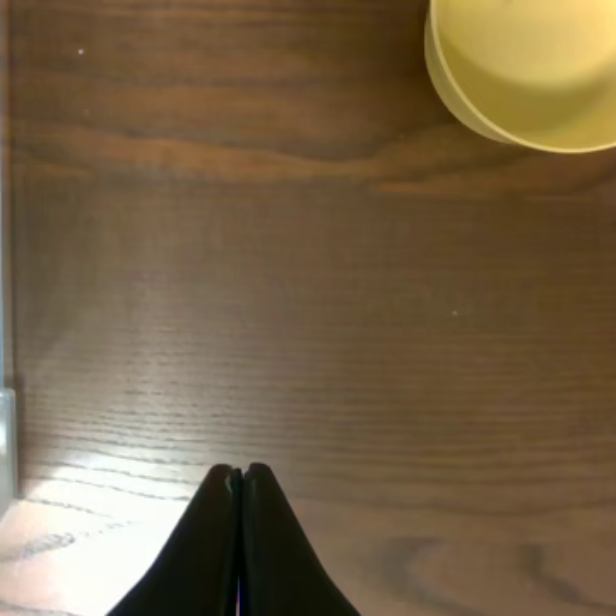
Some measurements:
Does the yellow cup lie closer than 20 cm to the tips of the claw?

No

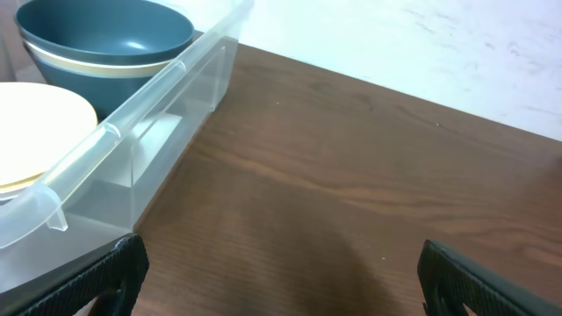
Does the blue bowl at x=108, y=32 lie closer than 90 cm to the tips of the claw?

Yes

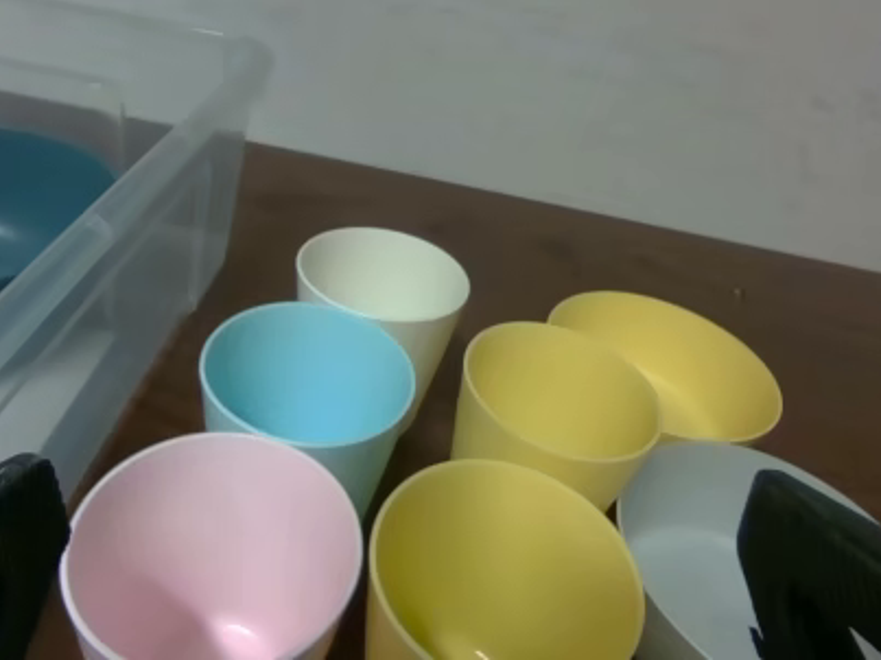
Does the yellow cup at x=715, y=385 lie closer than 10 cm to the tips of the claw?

No

